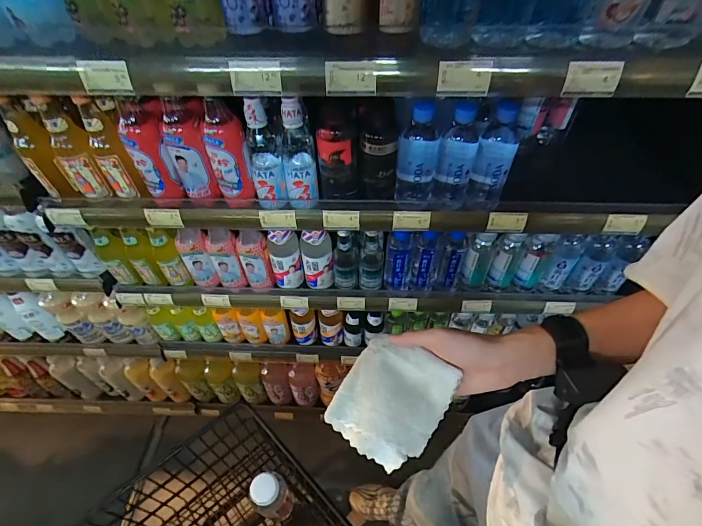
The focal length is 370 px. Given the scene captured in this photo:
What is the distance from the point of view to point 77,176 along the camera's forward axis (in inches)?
25.35

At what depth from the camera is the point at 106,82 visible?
49.0 cm

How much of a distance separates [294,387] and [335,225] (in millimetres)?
721

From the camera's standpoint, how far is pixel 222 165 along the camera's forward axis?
1.991ft

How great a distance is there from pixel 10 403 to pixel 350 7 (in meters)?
1.77

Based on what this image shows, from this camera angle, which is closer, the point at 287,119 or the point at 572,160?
the point at 287,119

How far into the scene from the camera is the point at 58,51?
50.0 cm

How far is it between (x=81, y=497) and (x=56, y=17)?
153.0cm

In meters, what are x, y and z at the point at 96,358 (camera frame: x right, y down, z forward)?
(-0.804, 0.303, 1.174)

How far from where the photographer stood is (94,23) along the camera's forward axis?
48.2 cm

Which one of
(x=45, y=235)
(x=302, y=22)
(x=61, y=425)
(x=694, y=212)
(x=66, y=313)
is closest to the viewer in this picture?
(x=694, y=212)

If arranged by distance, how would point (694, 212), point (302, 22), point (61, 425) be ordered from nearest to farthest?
point (694, 212) → point (302, 22) → point (61, 425)

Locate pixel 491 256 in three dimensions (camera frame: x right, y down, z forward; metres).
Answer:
(0.293, -0.014, 0.777)

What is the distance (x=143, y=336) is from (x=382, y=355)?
3.050ft

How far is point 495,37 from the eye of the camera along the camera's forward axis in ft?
1.53

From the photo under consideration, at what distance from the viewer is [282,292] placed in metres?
0.87

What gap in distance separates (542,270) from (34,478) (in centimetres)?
174.2

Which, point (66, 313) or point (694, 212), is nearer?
point (694, 212)

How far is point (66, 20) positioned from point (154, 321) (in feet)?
2.44

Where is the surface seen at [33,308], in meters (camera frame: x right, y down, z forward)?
(-0.868, 0.126, 1.020)

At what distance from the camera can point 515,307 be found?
85.1 cm

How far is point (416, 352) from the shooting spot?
0.44 metres

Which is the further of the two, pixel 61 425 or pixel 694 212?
pixel 61 425
